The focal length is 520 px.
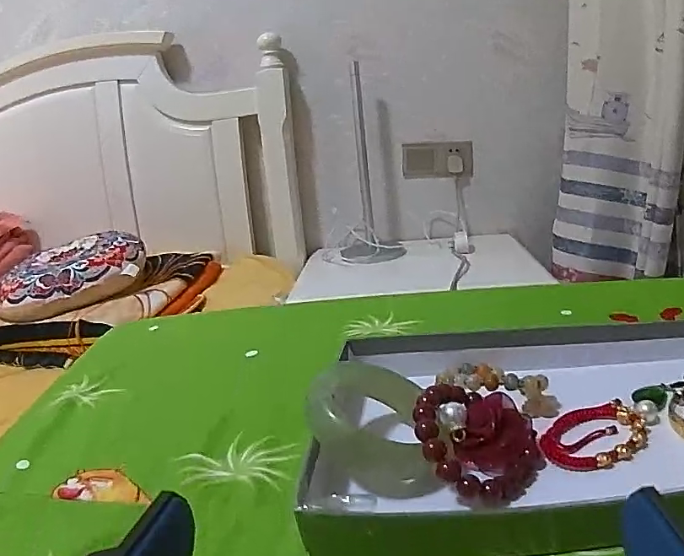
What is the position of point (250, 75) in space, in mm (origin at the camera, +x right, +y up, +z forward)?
(-237, 512, 1234)

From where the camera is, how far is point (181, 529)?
10.2cm

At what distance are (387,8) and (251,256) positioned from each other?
70.4 centimetres

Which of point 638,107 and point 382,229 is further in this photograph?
point 382,229

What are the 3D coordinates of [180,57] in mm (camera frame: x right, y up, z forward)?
(-430, 579, 1230)

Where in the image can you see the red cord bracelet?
[593, 439]

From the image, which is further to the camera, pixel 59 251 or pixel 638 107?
pixel 59 251

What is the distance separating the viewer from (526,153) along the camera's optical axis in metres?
1.239

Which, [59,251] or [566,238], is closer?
[566,238]

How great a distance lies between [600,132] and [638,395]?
79.3 centimetres

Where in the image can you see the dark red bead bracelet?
(478,446)

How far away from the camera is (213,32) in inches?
47.52

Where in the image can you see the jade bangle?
[363,423]

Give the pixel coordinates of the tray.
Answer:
(585, 531)

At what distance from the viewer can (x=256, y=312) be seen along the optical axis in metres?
0.516

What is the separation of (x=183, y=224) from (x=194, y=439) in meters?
1.091

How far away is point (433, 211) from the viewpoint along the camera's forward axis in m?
1.299

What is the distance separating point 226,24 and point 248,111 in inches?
10.07

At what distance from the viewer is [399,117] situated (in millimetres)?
1241

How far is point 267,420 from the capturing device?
1.053 feet

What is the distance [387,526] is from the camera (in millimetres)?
186
